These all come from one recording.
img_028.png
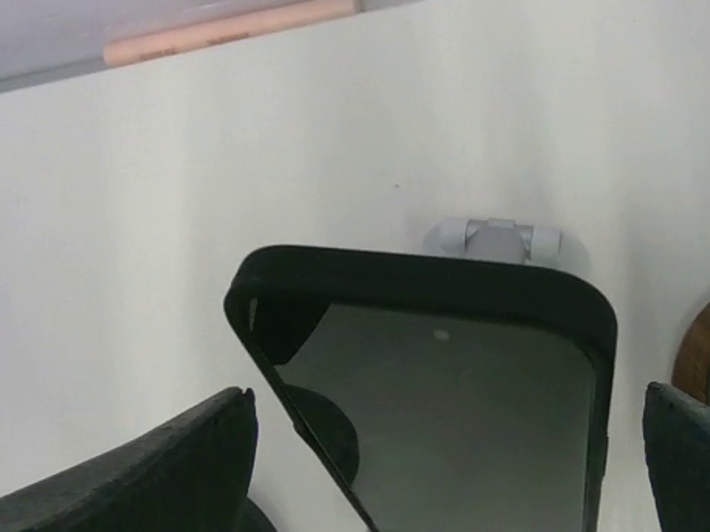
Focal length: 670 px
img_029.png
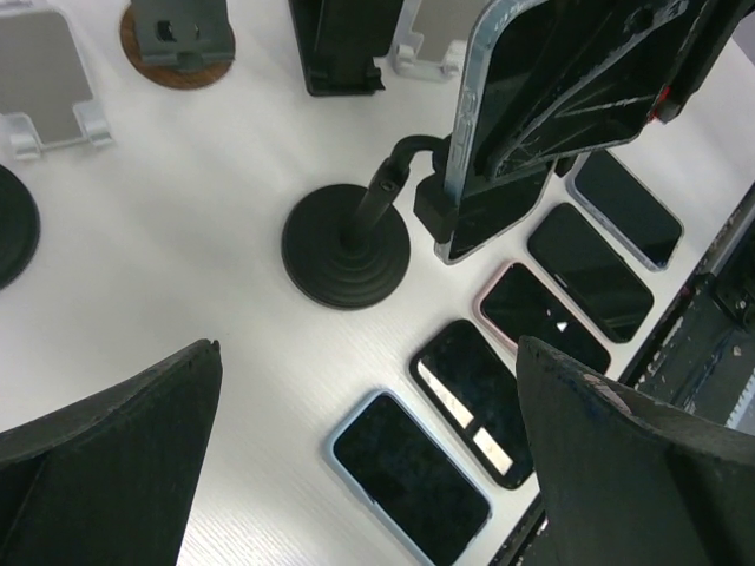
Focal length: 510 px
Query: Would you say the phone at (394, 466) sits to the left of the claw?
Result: Nope.
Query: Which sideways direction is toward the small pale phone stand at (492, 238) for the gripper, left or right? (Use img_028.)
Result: right
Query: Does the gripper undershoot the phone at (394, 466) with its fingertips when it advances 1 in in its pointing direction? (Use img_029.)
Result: Yep.
